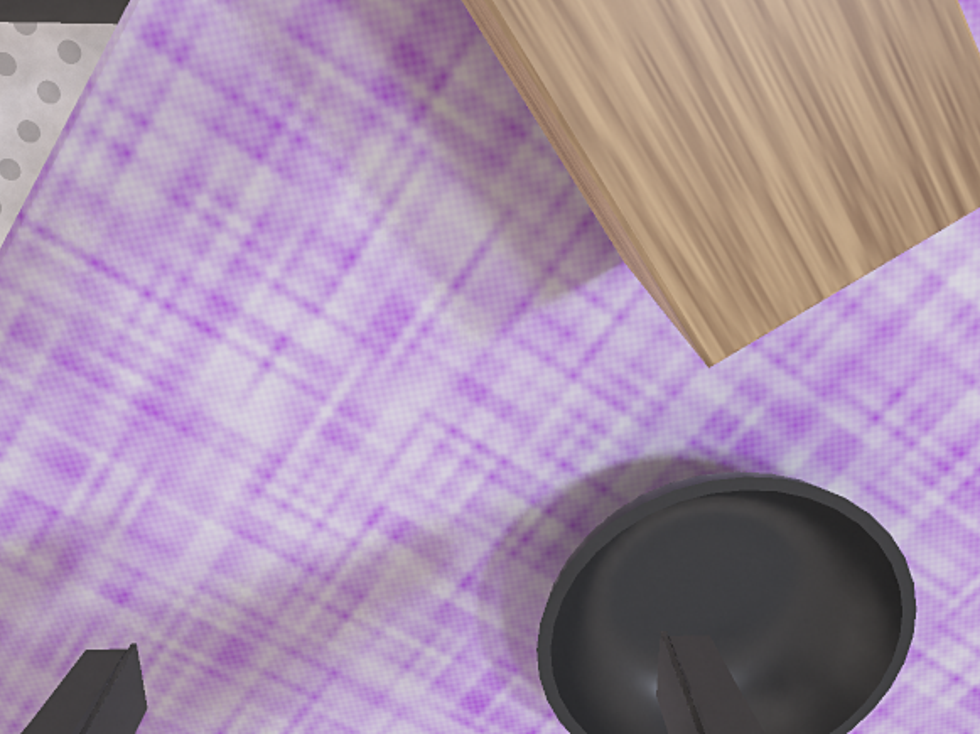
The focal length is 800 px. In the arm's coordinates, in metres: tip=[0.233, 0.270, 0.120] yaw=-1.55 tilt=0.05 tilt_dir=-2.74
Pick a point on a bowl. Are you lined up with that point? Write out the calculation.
Bowl: pixel (743, 584)
Where the gripper would land: (413, 460)
Error right in the picture ≈ 0.076 m
Error up in the picture ≈ -0.034 m
Picture right, in the arm's axes = (cos(yaw), sin(yaw)) = (cos(-1.55), sin(-1.55)) = (0.021, -1.000)
Picture up, in the arm's axes = (-sin(yaw), cos(yaw)) = (1.000, 0.021)
Move = error right · picture right + error up · picture up = 0.076 · (0.021, -1.000) + (-0.034) · (1.000, 0.021) = (-0.032, -0.077) m
New position = tip + move = (0.233, 0.270) + (-0.032, -0.077) = (0.201, 0.193) m
Distance to move = √((-0.032)² + (-0.077)²) = 0.083 m
Lined up (within 0.02 m)? 0.083 ≥ 0.02, so no
